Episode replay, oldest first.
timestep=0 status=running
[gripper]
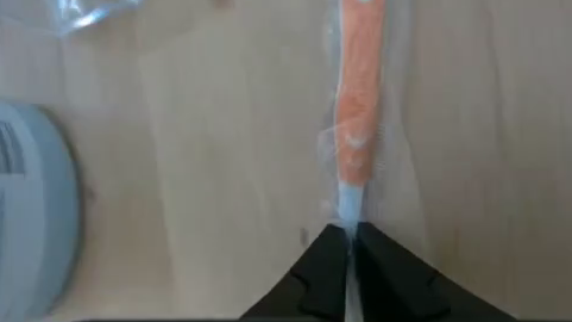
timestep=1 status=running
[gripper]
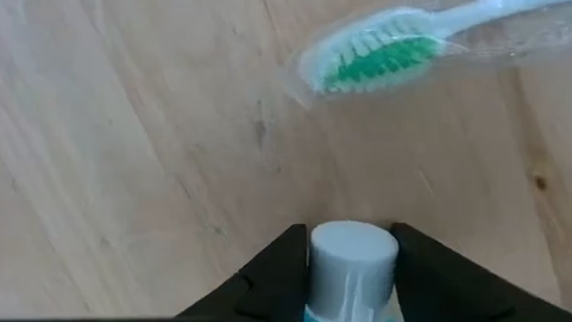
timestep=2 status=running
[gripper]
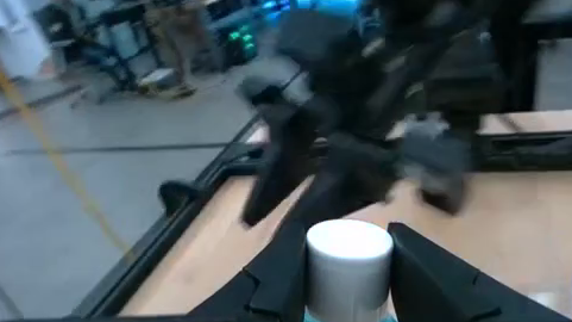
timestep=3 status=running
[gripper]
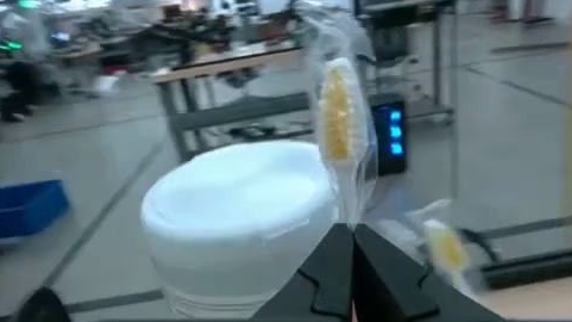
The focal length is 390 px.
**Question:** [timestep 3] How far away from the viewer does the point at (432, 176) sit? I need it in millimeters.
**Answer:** 2322

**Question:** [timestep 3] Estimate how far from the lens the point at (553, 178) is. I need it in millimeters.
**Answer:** 2059

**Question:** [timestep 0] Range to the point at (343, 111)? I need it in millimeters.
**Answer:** 113

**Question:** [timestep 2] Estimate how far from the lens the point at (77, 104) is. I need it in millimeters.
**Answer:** 4881

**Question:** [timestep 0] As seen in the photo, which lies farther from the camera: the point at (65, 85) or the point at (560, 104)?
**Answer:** point at (65, 85)

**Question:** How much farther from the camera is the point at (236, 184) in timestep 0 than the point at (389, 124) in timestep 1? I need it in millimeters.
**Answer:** 37

